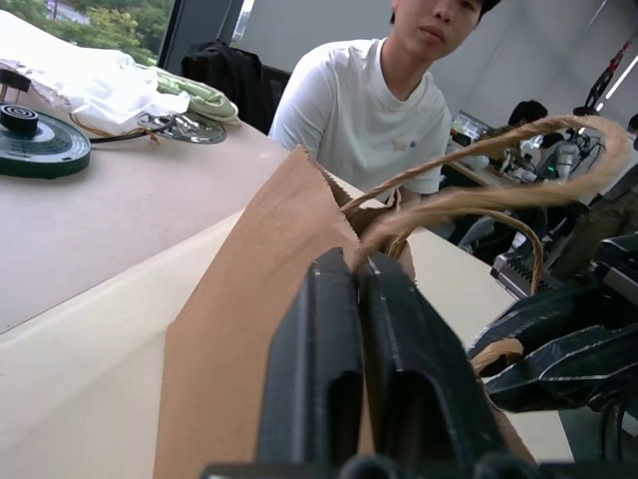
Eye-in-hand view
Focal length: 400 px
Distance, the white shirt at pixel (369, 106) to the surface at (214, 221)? 21.7 inches
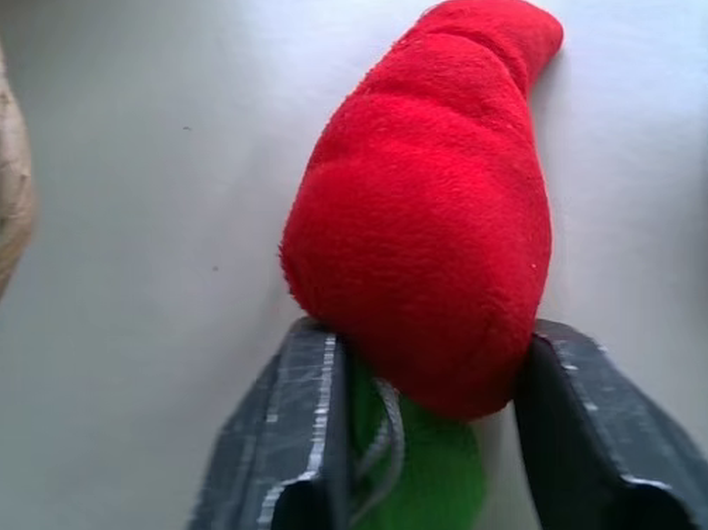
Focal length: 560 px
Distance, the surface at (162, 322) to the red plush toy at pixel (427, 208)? 2.7 inches
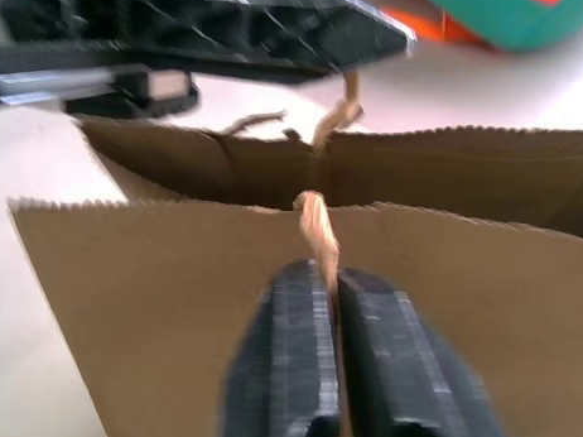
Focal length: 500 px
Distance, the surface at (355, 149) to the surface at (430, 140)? 0.8 inches
